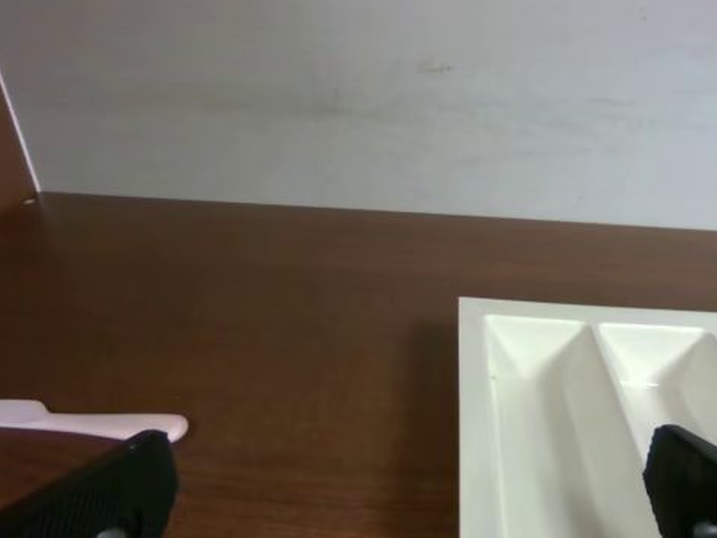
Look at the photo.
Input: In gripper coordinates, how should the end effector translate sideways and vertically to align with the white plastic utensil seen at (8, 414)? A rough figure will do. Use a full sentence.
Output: To line the gripper up with the white plastic utensil seen at (8, 414) in its own frame, it should move 26 cm left and 15 cm down.
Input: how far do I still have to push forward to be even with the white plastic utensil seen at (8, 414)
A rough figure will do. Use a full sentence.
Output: Projected onto the approach axis, the distance from the fingertips to the white plastic utensil seen at (8, 414) comes to 18 cm.
